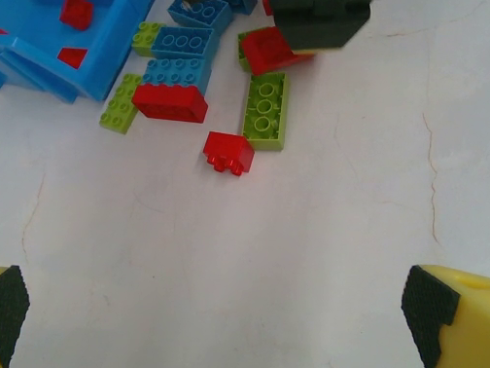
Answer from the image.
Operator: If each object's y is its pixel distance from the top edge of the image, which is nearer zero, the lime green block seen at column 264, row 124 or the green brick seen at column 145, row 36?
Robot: the green brick
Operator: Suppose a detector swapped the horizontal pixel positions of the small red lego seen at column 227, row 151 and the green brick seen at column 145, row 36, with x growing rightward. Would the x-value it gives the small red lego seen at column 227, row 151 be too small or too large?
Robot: too small
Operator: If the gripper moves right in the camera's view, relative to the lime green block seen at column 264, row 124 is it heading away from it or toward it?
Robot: toward it
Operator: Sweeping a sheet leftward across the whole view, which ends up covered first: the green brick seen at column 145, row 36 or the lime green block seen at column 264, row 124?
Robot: the lime green block
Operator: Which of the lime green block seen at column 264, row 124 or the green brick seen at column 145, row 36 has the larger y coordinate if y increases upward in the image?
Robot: the green brick
